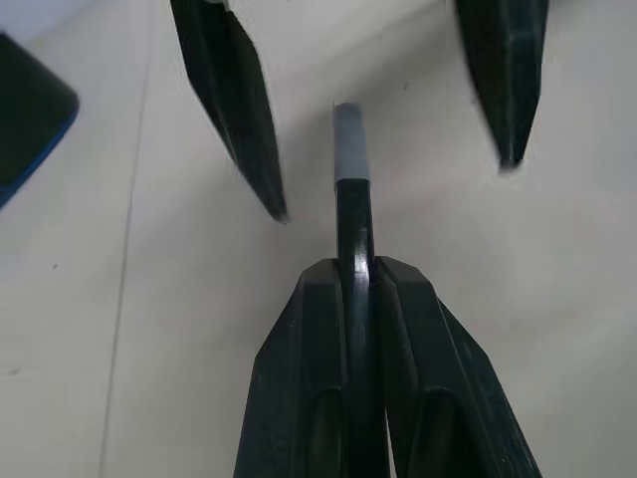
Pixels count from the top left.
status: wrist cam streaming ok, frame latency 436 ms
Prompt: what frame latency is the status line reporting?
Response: 436 ms

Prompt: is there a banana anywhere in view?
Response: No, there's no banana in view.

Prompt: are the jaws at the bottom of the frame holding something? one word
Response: Yes

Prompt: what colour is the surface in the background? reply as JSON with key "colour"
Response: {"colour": "white"}

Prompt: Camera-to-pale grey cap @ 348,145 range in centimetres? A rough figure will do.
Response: 11

